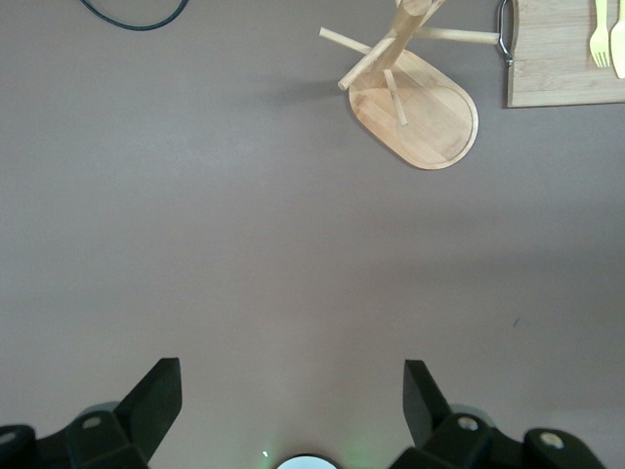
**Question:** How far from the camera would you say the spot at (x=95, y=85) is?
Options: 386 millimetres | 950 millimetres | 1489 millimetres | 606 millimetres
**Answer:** 606 millimetres

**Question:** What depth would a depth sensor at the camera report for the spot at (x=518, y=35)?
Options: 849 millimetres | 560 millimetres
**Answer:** 560 millimetres

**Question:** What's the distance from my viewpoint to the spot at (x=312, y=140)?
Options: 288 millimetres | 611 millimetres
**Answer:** 611 millimetres

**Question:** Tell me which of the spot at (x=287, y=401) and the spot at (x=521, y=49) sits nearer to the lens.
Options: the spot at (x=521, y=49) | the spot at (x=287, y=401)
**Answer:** the spot at (x=521, y=49)

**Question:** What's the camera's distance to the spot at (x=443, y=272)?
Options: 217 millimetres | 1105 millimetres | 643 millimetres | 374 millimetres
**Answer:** 643 millimetres

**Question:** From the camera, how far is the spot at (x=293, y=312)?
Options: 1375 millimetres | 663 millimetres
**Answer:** 663 millimetres

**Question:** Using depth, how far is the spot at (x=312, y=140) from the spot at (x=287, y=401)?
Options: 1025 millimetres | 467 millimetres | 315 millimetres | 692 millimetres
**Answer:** 467 millimetres

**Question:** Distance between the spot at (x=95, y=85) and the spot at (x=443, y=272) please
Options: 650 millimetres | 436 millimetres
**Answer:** 650 millimetres

